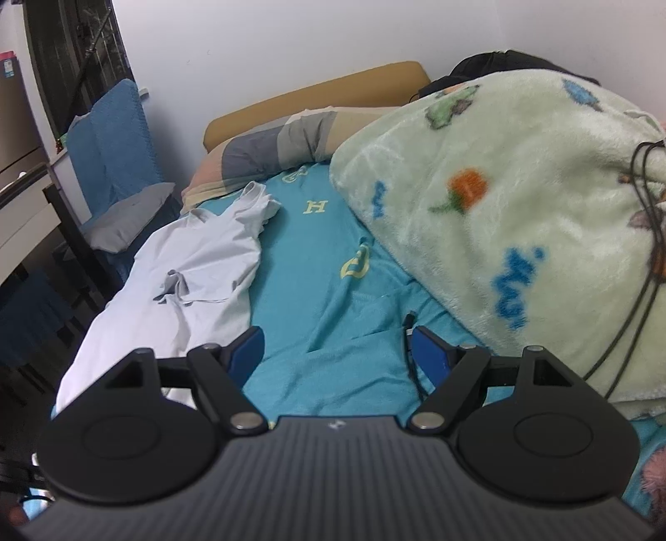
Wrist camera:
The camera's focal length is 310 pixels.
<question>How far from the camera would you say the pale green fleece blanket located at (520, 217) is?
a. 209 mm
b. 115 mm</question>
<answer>a. 209 mm</answer>
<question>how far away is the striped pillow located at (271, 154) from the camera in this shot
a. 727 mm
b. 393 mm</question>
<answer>a. 727 mm</answer>
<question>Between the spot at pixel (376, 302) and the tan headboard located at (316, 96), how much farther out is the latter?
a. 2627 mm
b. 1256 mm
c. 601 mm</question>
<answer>c. 601 mm</answer>
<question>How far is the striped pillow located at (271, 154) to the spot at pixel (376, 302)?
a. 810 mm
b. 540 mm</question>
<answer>b. 540 mm</answer>
